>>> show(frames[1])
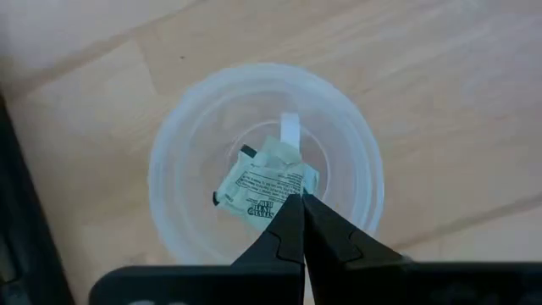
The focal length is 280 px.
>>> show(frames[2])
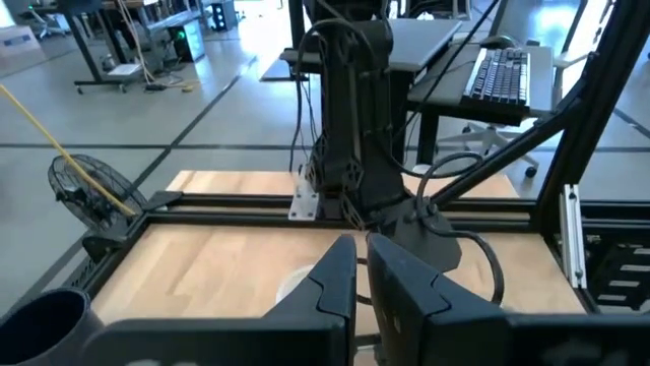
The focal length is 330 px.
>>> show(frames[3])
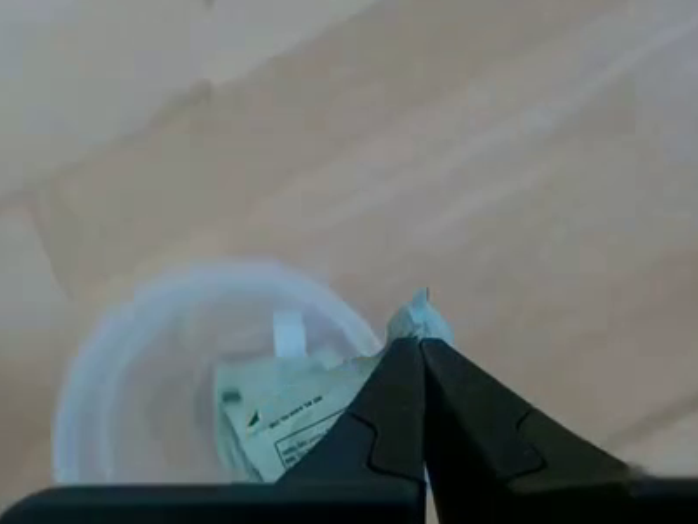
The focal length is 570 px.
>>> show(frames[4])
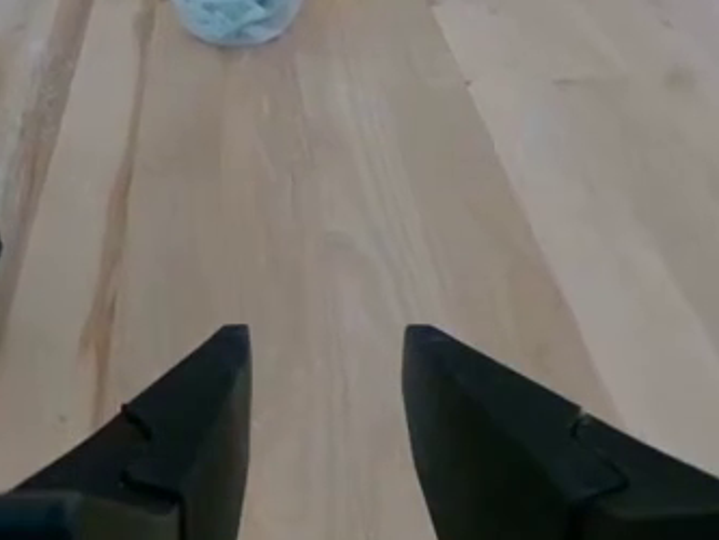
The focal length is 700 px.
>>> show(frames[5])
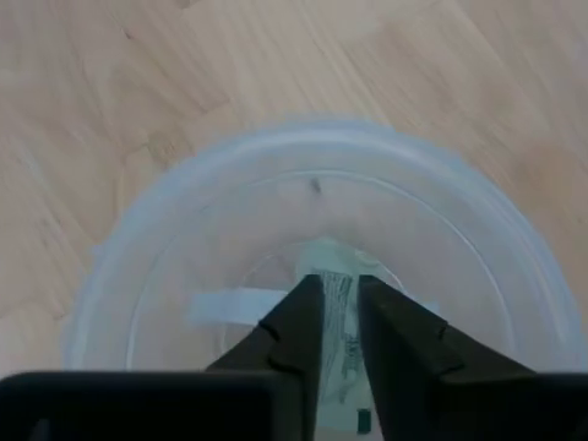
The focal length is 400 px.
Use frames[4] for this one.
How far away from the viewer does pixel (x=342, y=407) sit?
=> 27 centimetres
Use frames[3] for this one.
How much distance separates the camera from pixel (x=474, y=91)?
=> 22 centimetres
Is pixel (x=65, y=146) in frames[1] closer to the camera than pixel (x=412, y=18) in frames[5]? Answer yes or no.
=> no
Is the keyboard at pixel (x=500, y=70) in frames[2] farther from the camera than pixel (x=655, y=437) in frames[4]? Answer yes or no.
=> yes
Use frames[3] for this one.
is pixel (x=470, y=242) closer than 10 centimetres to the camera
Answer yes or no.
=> no
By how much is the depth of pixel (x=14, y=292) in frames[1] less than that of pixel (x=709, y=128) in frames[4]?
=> 20 centimetres
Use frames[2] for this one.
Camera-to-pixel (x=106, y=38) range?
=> 423 centimetres
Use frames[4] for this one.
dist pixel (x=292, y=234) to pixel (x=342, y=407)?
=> 9 centimetres
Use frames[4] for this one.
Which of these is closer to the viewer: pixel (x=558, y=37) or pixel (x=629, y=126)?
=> pixel (x=629, y=126)
